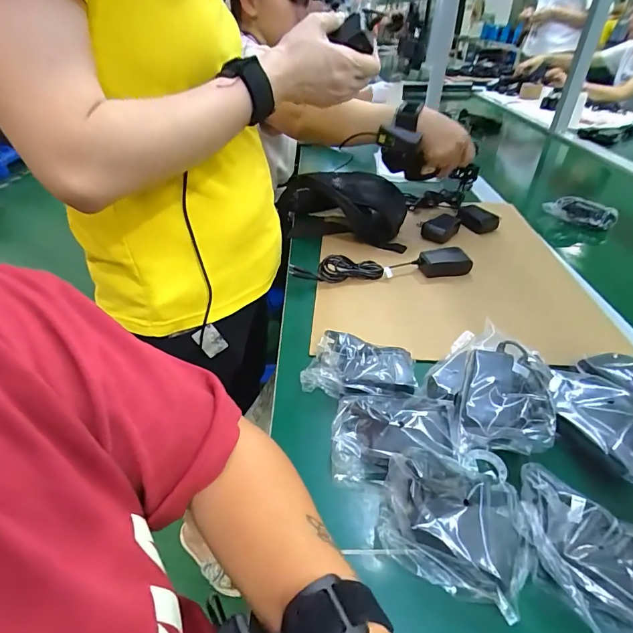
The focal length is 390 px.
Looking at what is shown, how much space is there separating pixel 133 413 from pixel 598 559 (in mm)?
309

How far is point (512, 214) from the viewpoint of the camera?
2.361 ft

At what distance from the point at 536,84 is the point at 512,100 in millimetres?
105

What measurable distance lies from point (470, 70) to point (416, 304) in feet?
6.878

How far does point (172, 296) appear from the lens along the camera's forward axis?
0.457m

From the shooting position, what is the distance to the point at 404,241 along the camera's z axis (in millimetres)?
693

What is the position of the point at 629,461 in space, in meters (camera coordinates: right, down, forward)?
(0.250, 0.115, 0.311)

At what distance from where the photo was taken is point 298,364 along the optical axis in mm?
656

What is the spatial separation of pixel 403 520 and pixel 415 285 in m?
0.359

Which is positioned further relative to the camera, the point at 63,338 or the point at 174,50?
the point at 174,50

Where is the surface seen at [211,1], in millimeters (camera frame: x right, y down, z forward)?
(-111, -335, 415)

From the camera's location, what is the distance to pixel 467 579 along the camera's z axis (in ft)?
0.891

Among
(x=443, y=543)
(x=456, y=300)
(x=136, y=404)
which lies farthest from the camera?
(x=456, y=300)

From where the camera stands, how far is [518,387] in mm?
346

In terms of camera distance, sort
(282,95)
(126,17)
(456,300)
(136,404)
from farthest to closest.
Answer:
(456,300) → (282,95) → (126,17) → (136,404)

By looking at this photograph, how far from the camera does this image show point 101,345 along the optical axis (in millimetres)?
220

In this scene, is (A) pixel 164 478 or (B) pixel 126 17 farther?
(B) pixel 126 17

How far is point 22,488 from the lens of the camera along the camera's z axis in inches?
6.55

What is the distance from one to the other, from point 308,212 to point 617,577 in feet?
2.196

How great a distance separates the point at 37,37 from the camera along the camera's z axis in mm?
260

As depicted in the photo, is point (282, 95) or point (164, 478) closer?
point (164, 478)

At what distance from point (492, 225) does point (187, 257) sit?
53.2 centimetres

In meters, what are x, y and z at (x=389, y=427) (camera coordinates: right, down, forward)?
(0.062, 0.095, 0.333)
